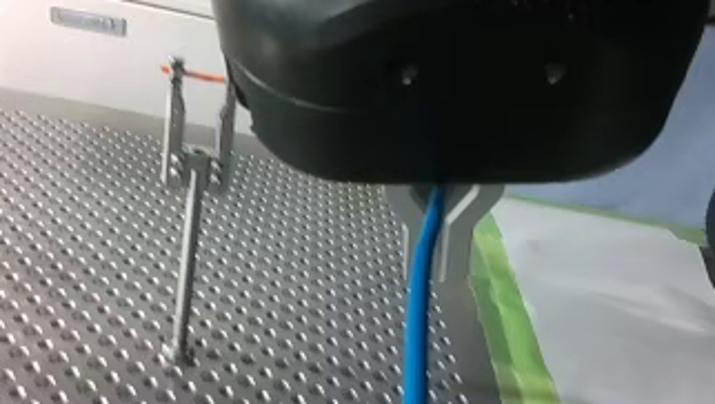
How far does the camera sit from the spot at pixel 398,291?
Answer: Estimated at 0.509 metres.
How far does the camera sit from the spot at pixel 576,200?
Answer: Estimated at 0.901 metres.
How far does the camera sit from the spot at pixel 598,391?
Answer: Estimated at 0.450 metres.
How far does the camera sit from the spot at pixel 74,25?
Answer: Estimated at 1.132 metres.
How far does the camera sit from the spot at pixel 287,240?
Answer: Estimated at 0.547 metres.
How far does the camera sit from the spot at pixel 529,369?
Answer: Estimated at 0.449 metres.
